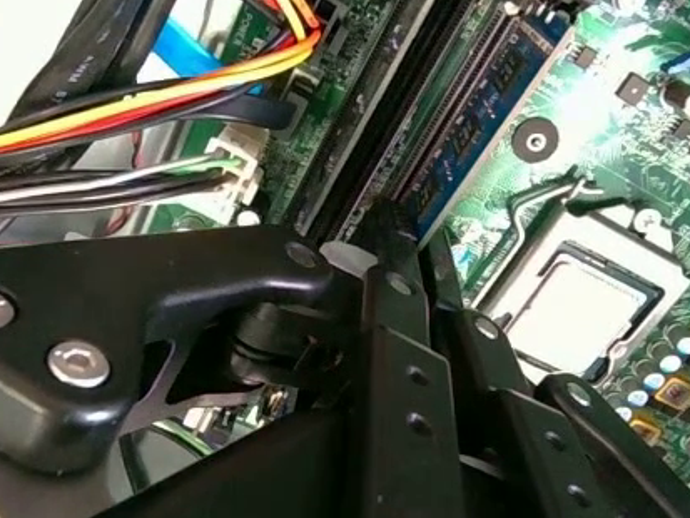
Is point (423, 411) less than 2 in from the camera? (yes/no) No
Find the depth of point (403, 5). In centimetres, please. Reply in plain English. From the viewpoint of this photo, point (403, 5) is 14.8 cm away.
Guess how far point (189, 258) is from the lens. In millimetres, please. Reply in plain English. Point (189, 258) is at a depth of 104 mm.
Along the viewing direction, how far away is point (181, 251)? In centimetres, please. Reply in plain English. Point (181, 251) has a depth from the camera of 10.4 cm.
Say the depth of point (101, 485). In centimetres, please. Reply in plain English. Along the camera's viewing axis, point (101, 485) is 7.3 cm out.
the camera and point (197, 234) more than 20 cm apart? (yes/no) No
